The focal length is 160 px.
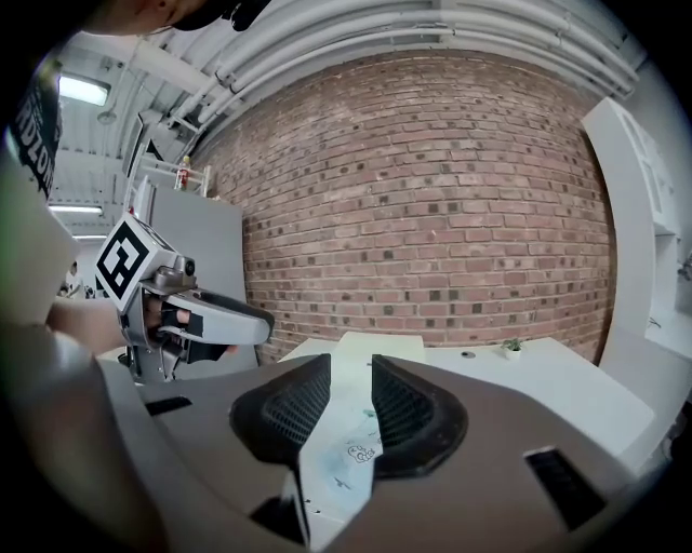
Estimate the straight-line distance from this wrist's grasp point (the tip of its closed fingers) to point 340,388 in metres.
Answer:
0.447

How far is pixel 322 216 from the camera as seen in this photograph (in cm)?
75.3

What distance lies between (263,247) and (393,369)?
39.06 inches

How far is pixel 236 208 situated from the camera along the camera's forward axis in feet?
2.703

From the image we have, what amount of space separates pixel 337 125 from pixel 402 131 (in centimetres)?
34.7

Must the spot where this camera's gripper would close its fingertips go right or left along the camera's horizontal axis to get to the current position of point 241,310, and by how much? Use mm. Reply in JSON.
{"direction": "left", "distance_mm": 118}

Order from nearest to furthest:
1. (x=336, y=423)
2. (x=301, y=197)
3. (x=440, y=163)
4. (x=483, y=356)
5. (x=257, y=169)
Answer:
(x=336, y=423)
(x=483, y=356)
(x=440, y=163)
(x=301, y=197)
(x=257, y=169)

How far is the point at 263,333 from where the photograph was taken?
141 millimetres

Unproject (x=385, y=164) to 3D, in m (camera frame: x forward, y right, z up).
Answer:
(0.636, 0.168, 0.495)

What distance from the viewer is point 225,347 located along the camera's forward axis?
14.1 centimetres

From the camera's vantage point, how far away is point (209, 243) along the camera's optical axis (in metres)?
0.673

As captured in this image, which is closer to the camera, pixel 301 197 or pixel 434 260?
pixel 434 260

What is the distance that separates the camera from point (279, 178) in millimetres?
828

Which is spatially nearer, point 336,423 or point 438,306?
point 336,423

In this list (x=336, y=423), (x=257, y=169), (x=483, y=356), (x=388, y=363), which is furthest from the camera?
(x=257, y=169)

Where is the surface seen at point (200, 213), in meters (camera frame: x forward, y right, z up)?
(0.618, -0.731, 0.310)

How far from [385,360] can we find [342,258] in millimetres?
654

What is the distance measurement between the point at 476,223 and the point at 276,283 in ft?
3.331

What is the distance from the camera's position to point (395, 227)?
649 millimetres

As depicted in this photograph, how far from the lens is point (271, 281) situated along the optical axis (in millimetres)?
889

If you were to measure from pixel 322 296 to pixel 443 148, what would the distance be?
2.911 feet

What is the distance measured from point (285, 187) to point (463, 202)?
0.880 m

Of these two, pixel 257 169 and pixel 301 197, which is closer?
pixel 301 197

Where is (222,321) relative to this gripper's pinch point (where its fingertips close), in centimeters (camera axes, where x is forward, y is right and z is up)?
(1.1, -10.1, 1.4)

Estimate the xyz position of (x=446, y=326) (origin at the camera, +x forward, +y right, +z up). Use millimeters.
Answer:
(608, 413, -215)

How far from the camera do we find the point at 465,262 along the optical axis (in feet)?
1.865

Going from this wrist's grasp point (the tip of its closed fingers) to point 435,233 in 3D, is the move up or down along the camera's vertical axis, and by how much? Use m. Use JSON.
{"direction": "up", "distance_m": 0.221}
